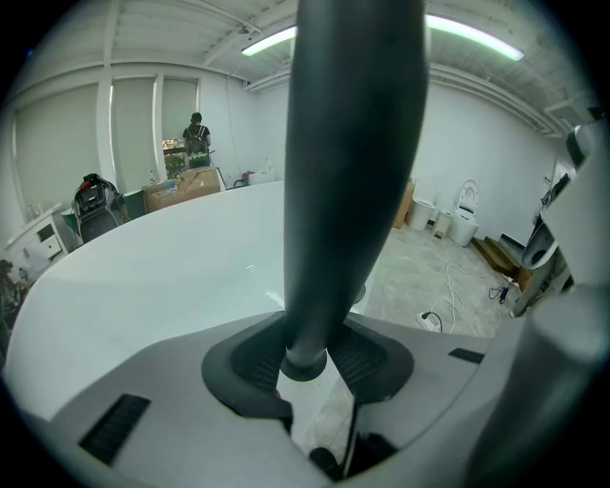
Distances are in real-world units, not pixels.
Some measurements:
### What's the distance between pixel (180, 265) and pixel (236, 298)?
About 33.5 cm

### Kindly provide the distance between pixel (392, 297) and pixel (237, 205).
About 134.7 cm

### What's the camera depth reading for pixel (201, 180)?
About 167.8 cm

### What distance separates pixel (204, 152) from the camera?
About 231.4 cm

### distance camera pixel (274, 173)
About 412.3 cm

